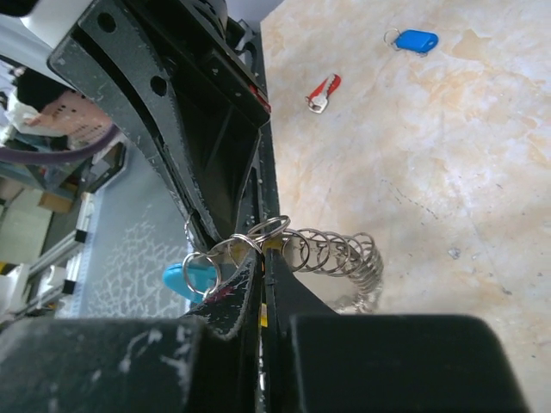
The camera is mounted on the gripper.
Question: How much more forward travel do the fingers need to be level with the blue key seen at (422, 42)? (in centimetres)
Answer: 27.3 cm in the pointing direction.

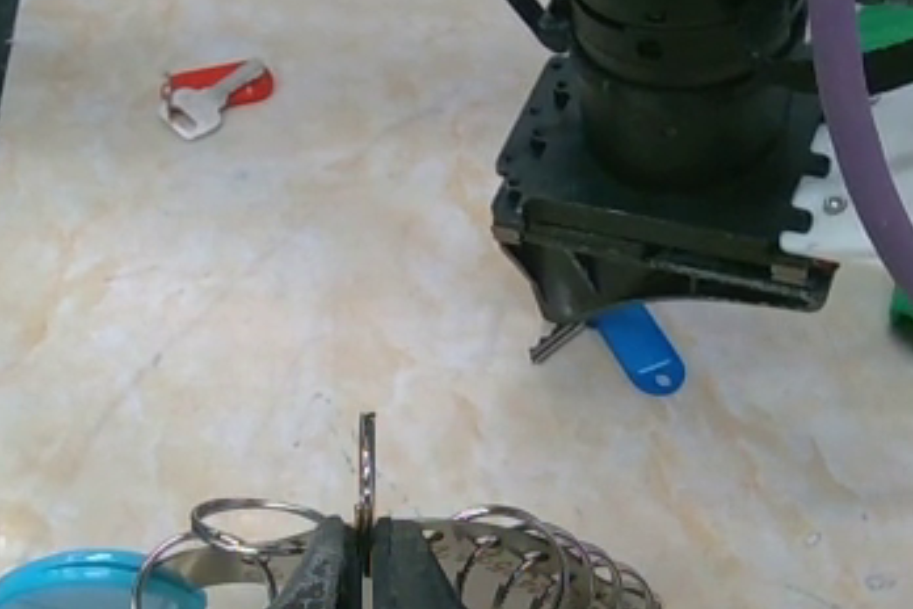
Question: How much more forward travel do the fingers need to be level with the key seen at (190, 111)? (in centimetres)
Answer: 29.0 cm in the pointing direction.

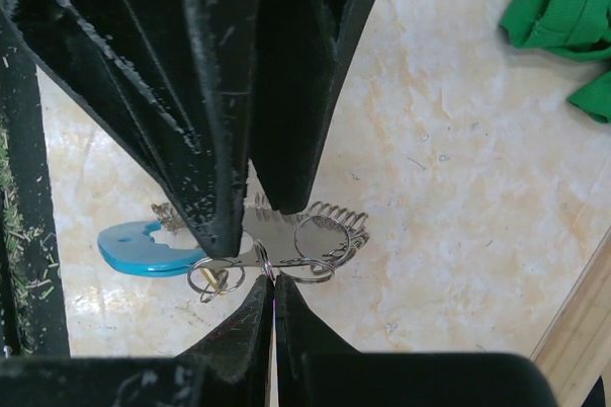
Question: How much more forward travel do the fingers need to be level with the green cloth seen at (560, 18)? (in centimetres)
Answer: 22.5 cm in the pointing direction.

